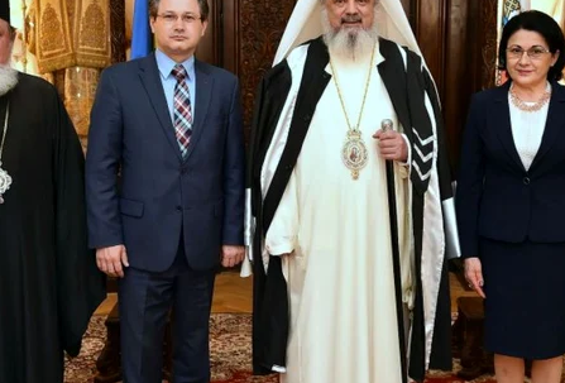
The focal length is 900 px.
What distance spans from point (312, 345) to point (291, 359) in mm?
147

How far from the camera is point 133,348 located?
326 centimetres

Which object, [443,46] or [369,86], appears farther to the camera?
[443,46]

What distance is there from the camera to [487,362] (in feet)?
15.5

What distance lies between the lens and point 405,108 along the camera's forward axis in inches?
129

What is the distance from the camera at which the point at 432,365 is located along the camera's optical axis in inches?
136

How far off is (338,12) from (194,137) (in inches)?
27.3

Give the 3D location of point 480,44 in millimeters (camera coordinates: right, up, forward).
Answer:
(1463, 1080, 6623)

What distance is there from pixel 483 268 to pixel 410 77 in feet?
2.53

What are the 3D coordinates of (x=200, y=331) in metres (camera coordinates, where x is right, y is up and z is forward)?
(-0.31, -0.53, 3.36)

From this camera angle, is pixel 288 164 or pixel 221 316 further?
pixel 221 316

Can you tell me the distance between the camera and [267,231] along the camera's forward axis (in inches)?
131

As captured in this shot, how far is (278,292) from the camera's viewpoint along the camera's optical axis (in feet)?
11.0

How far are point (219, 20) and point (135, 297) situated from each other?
401 cm

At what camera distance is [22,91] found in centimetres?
315

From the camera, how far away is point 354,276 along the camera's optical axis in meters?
3.22

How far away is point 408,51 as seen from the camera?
11.2 ft

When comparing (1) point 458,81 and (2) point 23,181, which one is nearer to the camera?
(2) point 23,181

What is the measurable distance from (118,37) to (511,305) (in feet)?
13.4

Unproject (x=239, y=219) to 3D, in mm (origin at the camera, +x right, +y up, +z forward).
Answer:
(-160, -104, 3336)

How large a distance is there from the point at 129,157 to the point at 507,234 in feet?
4.54
